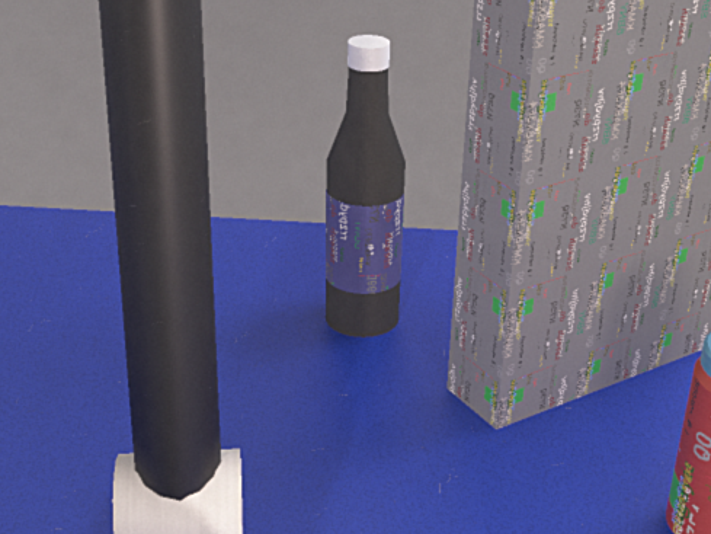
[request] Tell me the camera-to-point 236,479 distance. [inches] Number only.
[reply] 22.9
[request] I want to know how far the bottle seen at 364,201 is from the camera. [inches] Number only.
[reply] 34.7
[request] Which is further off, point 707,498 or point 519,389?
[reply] point 519,389
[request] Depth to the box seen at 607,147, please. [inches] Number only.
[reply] 30.3
